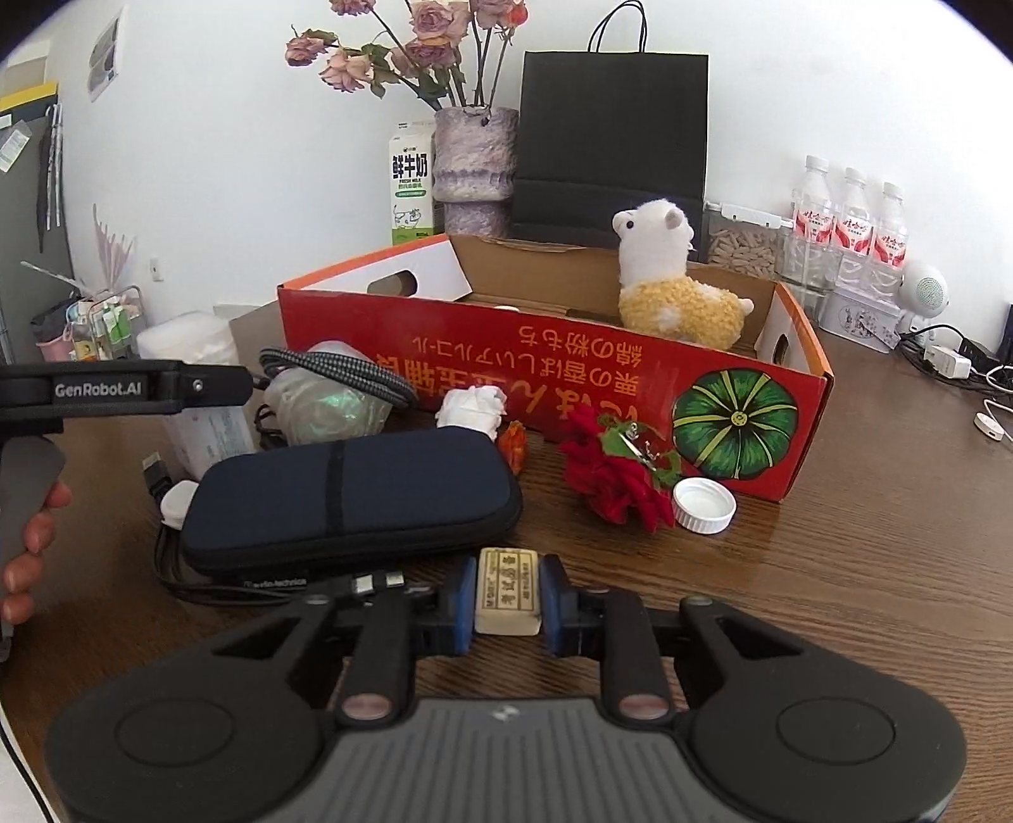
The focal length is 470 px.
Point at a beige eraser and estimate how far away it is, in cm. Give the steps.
Position in the image: (508, 589)
Opposite edges: (508, 547), (508, 635)
Size in the image = 635 - 547 = 88 px
Physical size ~ 2.5 cm
Depth = focal length * physical size / size in the image = 470 * 2.5 / 88 = 13.4 cm
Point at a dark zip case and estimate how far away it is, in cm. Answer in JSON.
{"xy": [349, 494], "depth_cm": 17.0}
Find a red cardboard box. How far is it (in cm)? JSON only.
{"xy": [482, 361], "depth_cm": 24.0}
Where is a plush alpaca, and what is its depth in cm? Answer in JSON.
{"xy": [672, 285], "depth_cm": 33.9}
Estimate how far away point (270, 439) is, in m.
0.25
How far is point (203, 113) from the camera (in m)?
0.79
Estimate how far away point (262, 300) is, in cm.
104.7
